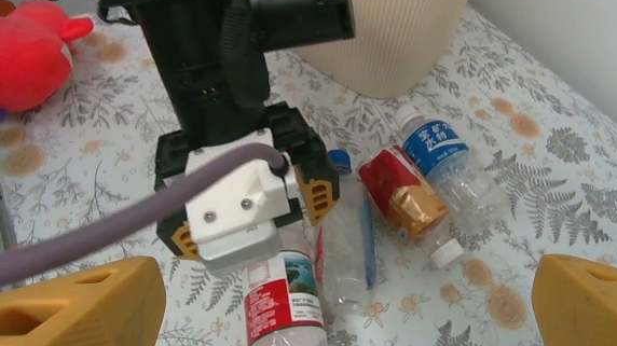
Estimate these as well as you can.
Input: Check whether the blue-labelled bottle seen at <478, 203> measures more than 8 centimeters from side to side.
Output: no
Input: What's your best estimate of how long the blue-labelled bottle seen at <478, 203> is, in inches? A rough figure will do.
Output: 6 inches
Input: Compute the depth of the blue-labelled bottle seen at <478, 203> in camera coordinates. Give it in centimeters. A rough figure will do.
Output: 43 centimeters
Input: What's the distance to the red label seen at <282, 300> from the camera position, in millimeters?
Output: 332 millimeters
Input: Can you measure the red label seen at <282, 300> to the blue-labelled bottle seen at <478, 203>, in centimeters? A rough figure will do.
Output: 22 centimeters
